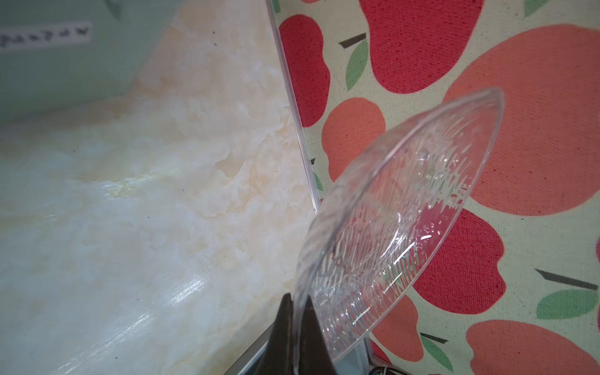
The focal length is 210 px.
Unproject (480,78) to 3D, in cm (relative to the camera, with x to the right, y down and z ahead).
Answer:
(21.5, -11.4, 24.3)

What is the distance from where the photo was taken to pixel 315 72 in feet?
1.262

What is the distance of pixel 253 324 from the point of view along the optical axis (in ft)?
0.964

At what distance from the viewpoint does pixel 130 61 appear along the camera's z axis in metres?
0.149

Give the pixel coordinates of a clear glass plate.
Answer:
(405, 227)

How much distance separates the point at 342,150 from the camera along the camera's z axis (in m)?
0.397

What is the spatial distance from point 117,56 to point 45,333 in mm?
207

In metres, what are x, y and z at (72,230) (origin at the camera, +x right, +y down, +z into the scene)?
(-0.188, 0.038, 0.177)

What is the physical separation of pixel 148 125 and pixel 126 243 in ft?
0.369

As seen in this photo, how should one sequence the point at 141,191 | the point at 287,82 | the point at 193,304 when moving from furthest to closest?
the point at 287,82, the point at 193,304, the point at 141,191

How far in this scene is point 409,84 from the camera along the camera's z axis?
29.2 cm

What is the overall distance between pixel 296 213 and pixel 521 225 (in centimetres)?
29.5

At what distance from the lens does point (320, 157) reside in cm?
43.8

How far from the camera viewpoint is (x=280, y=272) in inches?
13.00

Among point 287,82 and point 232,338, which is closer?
point 232,338

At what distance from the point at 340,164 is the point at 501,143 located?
0.740ft

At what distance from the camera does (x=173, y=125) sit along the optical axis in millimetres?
233

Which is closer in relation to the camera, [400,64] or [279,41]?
[400,64]
